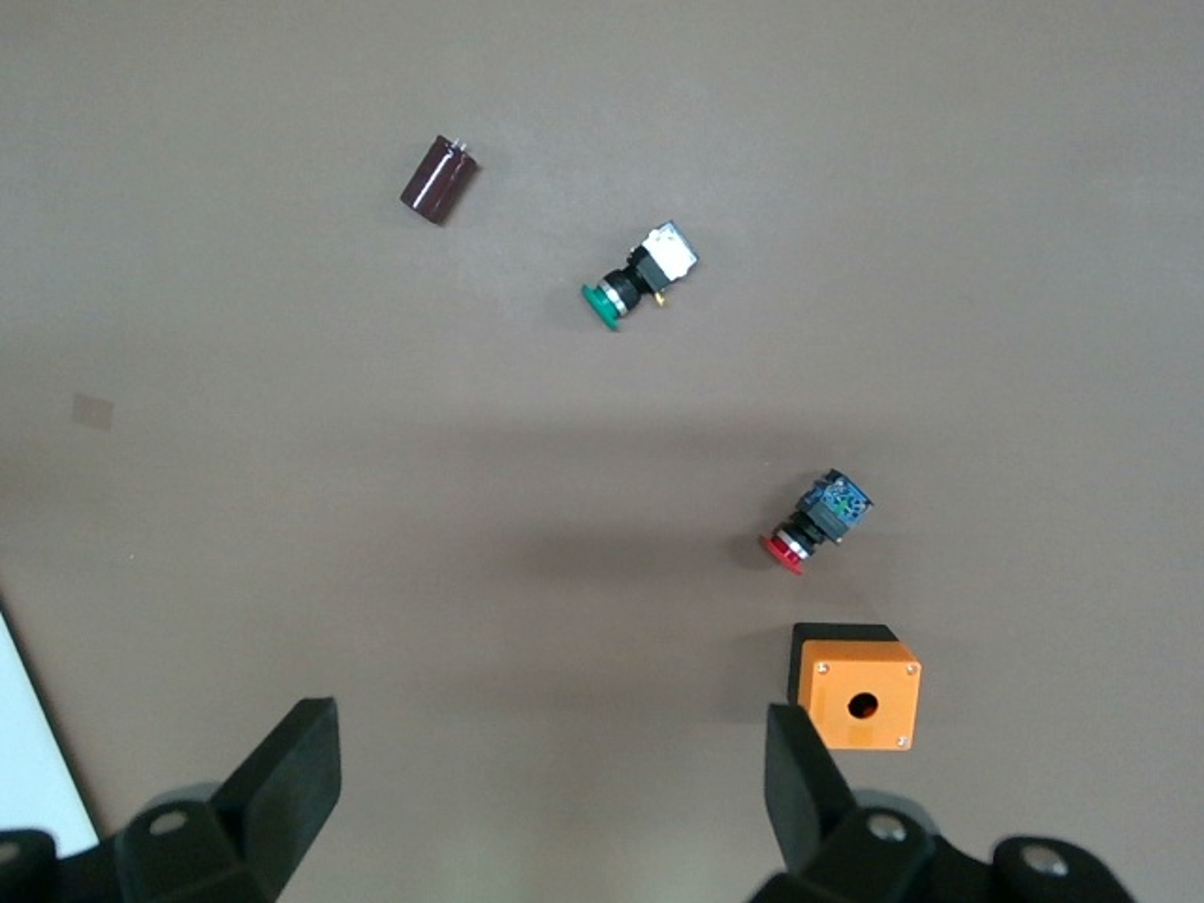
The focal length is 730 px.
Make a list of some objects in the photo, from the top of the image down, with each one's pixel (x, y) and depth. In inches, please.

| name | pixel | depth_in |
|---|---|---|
| dark brown cylinder | [446, 168] | 19.1 |
| orange box with hole | [858, 685] | 20.7 |

